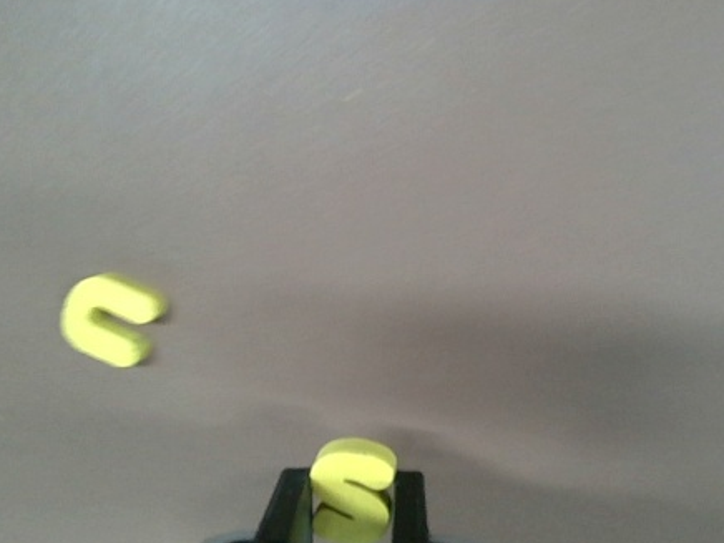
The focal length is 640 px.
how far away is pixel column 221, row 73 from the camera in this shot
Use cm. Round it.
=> 18
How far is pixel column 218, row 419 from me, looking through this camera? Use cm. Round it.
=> 19
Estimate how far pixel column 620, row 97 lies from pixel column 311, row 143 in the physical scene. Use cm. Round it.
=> 9
